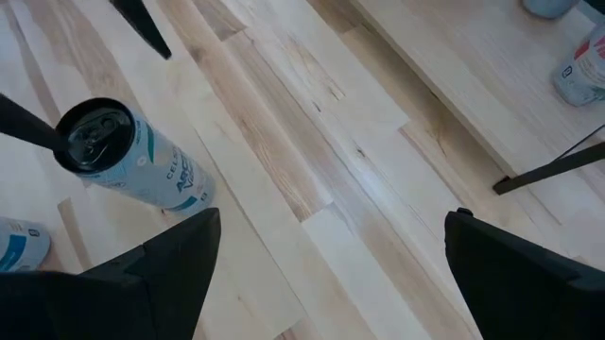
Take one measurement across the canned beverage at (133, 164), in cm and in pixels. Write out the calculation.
Actual size ≈ 5.0 cm
Edge pixels: (118, 191), (153, 129)
Apparent size = sqrt((153 - 118)^2 + (191 - 129)^2) = 71 px
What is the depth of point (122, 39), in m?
0.415
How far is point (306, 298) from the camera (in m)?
0.307
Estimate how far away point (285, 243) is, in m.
0.325
